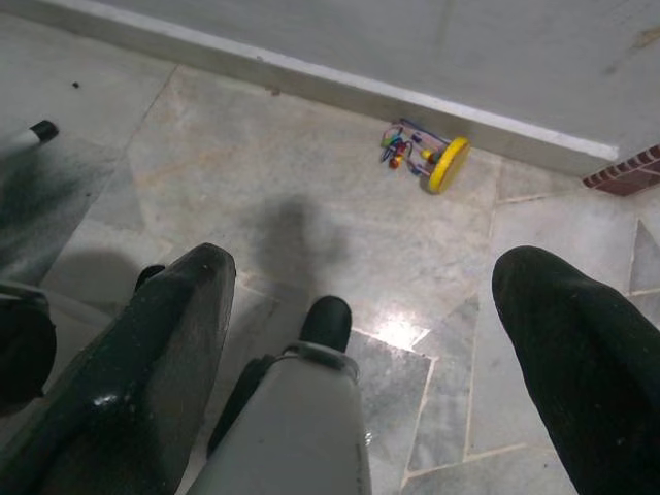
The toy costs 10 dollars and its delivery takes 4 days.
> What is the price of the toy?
10 dollars
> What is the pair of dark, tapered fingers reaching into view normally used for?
They are used for gripping and picking up objects.
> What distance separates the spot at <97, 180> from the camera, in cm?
68.4 cm.
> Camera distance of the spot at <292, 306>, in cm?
63.5 cm.
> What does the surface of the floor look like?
It is made of greyish, marbled stone pieces with pale joint lines between them.
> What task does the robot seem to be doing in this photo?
Reaching to pick up a toy
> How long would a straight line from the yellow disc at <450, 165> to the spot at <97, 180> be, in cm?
55.7 cm.
